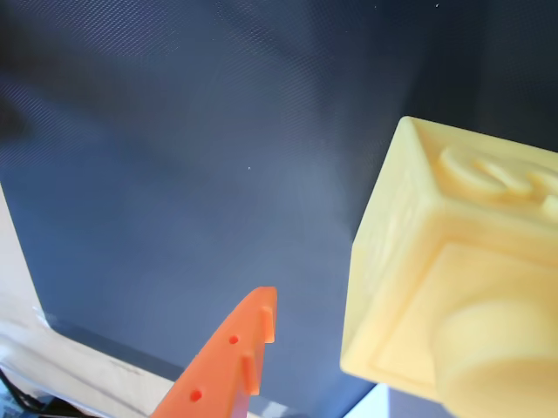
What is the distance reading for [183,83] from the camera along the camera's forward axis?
137 millimetres

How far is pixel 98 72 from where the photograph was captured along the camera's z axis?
142 mm

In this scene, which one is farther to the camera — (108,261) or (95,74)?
(108,261)

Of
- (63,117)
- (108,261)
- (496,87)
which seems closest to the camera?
(496,87)

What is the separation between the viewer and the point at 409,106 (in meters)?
0.124

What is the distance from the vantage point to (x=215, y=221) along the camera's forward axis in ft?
0.591

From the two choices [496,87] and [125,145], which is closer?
[496,87]

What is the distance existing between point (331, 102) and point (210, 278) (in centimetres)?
14.2

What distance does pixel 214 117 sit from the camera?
0.471 ft

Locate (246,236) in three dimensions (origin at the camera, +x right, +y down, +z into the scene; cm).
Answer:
(-1.9, 1.4, 18.2)

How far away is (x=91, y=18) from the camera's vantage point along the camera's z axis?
0.129m

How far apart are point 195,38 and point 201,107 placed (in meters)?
0.028

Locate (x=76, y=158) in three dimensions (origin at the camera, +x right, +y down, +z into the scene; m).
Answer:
(-0.115, -0.031, 0.174)

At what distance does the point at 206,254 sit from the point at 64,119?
10.8 cm

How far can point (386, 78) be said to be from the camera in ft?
0.393

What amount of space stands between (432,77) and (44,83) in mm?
180

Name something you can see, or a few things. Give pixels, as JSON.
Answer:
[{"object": "block", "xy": [410, 262]}]

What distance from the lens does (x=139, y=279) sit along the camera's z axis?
0.229 m
